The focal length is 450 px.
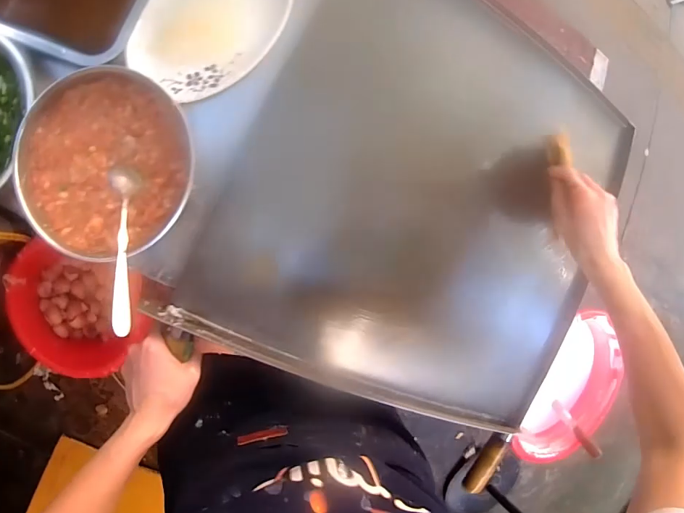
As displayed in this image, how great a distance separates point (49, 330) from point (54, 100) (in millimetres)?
837

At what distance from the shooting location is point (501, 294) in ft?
2.10

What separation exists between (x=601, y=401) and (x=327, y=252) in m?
0.75

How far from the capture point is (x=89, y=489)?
1.122 feet

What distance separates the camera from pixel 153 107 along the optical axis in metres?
0.36

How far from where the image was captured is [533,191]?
2.032 feet

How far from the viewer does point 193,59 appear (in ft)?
1.45

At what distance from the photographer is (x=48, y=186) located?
348 millimetres

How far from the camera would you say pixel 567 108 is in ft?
1.94

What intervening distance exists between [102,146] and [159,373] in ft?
0.79

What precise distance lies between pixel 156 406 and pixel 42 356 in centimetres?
64.3

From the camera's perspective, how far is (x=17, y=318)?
2.758ft

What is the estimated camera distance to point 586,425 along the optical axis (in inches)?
32.97

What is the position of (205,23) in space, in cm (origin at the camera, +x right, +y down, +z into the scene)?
(-15.4, -25.7, 43.2)

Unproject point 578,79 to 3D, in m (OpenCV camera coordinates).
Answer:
(0.376, -0.270, 0.594)

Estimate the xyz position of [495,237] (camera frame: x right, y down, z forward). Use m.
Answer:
(0.225, -0.025, 0.629)
